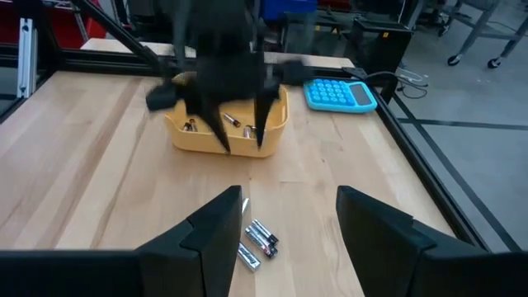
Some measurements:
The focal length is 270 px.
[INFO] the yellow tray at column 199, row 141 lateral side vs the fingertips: left
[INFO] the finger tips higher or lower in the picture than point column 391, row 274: higher
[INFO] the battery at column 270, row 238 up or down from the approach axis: down
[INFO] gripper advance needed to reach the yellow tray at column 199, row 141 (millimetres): 316
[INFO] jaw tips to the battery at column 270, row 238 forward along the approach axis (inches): 7.5
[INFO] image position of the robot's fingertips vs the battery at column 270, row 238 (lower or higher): higher
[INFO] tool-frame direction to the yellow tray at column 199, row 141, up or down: down
